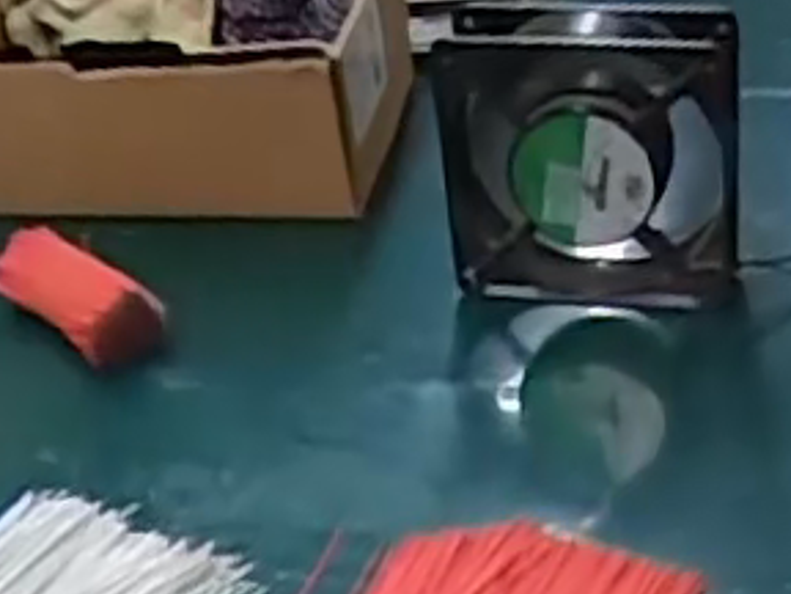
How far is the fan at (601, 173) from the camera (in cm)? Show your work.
Endpoints: (441, 155), (738, 155)
Real size ≈ 12.2 cm
Size in the image = 738 − 441 = 297 px
Focal length ≈ 1550 px
Distance from the camera = focal length × real size / size in the image = 1550 × 12.2 / 297 = 63.7 cm
